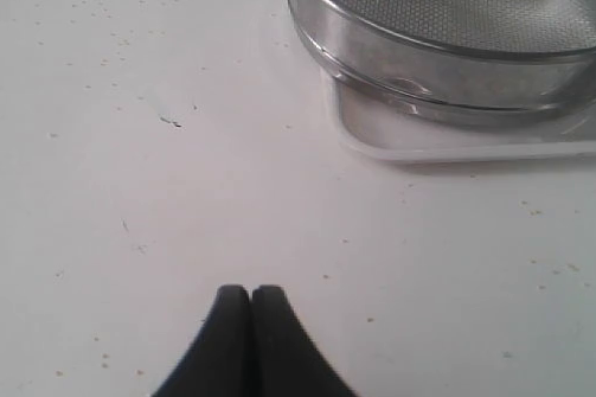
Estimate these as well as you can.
**Would the fingertips end up beyond the sieve at (470, 20) if the gripper moved forward exactly 20 cm?**
no

**Which way sideways should the sieve at (470, 20) move so that it sits halfway across the photo horizontally?**
left

**Horizontal position check: is the sieve at (470, 20) right or left of the white tray at (380, 133) in the image?**
right

